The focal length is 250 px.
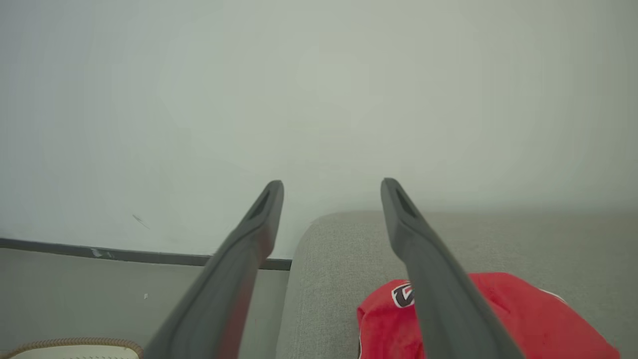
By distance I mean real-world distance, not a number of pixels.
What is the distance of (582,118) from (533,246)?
0.276 meters

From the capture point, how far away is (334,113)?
467mm

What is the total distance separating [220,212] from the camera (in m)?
0.620

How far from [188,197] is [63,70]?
34.3 cm

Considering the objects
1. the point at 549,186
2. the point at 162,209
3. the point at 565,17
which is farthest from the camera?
the point at 162,209

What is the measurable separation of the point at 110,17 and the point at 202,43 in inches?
6.34

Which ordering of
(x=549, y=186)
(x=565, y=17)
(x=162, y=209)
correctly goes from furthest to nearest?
(x=162, y=209), (x=549, y=186), (x=565, y=17)

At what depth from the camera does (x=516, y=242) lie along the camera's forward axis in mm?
366

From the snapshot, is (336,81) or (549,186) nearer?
(336,81)

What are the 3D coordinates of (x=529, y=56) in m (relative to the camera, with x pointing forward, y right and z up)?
(0.391, 0.341, 0.196)

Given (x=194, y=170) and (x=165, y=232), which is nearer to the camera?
(x=194, y=170)

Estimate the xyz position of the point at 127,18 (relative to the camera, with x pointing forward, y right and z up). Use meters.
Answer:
(0.404, -0.322, 0.269)

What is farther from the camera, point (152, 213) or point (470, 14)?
point (152, 213)

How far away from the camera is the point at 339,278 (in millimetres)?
321

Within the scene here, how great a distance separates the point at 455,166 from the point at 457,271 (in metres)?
0.504

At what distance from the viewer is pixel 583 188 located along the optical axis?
51.0 cm

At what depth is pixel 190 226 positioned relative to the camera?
653mm

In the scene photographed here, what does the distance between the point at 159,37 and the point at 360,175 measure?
0.447 m

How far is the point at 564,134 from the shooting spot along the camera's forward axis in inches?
17.79

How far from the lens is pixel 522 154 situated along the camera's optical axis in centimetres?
48.0

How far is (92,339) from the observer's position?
16.30 inches

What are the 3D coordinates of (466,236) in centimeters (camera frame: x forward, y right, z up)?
(37.4, 22.3, -8.9)

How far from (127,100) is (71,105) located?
13.7 cm
